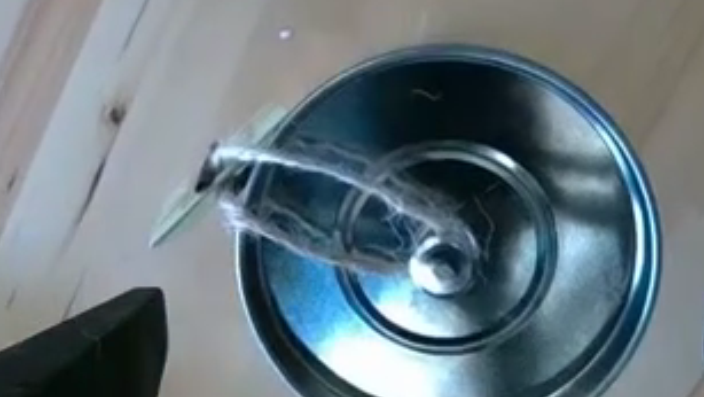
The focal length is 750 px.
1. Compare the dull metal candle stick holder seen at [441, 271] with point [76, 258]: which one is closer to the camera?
dull metal candle stick holder seen at [441, 271]
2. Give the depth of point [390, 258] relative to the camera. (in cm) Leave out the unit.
13.7
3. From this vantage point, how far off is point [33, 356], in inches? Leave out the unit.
3.2
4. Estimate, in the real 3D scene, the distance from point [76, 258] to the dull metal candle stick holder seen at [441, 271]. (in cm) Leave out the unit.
14.9
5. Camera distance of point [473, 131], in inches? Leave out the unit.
5.3
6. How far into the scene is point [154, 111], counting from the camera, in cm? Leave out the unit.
22.6
